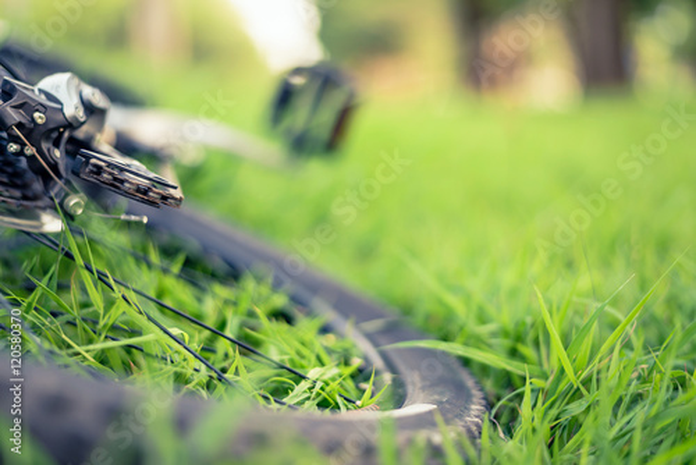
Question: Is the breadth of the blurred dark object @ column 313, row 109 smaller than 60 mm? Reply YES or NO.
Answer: NO

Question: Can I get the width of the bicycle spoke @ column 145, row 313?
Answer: 2 mm

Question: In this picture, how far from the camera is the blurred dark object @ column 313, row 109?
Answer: 677 mm

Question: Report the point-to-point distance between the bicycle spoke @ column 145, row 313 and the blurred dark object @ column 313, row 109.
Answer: 341 mm

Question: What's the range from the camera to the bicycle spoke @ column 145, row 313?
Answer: 405 mm

